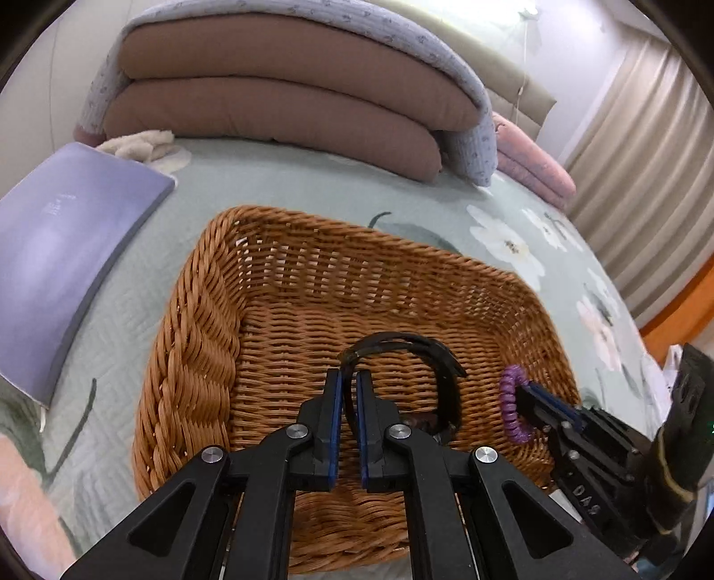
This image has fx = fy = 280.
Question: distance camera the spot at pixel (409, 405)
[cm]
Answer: 17.3 centimetres or so.

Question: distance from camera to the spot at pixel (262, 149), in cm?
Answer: The camera is 34.9 centimetres from the spot at pixel (262, 149).

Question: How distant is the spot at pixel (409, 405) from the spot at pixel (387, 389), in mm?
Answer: 19 millimetres

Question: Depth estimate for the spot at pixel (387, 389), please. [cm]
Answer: Its depth is about 17.6 centimetres.

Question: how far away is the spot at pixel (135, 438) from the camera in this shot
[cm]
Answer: It's about 6.8 centimetres away.

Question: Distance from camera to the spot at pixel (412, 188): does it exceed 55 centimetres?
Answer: Nope.

